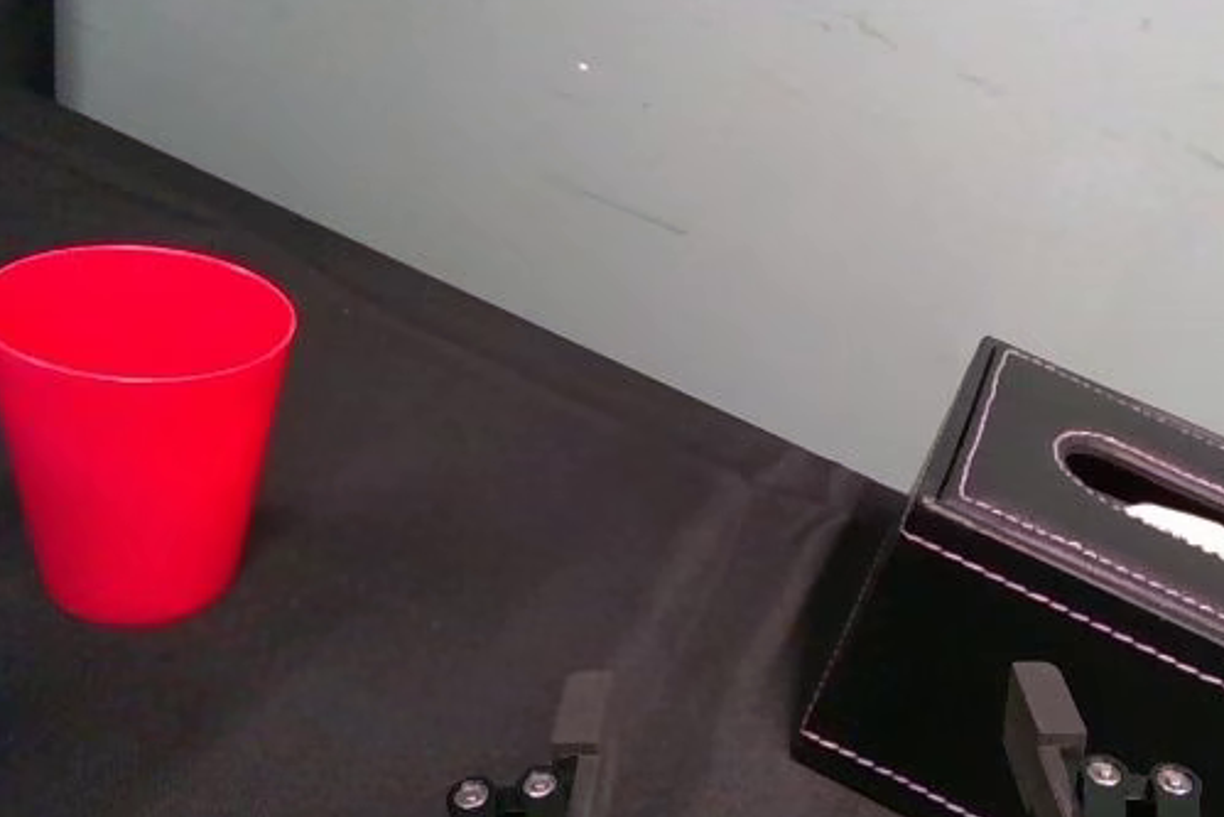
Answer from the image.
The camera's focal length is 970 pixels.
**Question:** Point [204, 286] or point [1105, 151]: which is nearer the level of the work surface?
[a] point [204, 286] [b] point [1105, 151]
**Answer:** [a] point [204, 286]

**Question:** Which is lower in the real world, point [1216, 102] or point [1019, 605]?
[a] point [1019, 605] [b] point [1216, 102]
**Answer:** [a] point [1019, 605]

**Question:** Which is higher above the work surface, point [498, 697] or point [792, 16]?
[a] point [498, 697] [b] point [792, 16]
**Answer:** [b] point [792, 16]

